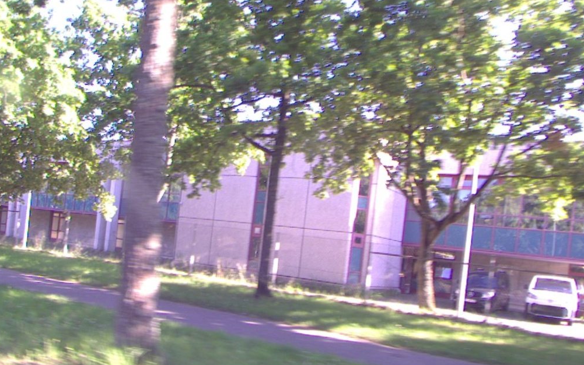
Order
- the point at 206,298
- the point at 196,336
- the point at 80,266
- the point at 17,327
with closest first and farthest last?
the point at 17,327 < the point at 196,336 < the point at 206,298 < the point at 80,266

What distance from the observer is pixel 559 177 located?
14117mm

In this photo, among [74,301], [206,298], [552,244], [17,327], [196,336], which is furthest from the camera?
[552,244]

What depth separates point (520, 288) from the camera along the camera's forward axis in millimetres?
30474

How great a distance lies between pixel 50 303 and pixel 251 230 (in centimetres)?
2151

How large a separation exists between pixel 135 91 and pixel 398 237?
2710cm

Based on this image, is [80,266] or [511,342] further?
[80,266]

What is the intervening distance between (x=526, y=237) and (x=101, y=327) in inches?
1001

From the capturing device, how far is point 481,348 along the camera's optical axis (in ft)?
31.9

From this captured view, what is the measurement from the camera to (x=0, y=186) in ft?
74.4

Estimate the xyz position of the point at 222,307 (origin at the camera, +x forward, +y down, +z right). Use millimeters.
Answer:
(11379, 2428, -1406)

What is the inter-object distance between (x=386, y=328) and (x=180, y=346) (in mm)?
5272

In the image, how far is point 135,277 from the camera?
197 inches

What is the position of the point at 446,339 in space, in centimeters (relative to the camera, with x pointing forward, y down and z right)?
(1034, 275, 280)

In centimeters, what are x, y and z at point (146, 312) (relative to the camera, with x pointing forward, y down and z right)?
(500, 111, -131)

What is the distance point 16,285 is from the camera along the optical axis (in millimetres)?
11608

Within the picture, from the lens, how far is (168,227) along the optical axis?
42.5 m

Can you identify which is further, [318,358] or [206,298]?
[206,298]

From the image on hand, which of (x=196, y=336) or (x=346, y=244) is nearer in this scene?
(x=196, y=336)

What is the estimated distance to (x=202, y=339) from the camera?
7327 mm

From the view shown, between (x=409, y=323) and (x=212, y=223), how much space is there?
20.5 m

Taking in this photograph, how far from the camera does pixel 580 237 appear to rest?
27626 mm

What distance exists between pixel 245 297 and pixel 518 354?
246 inches
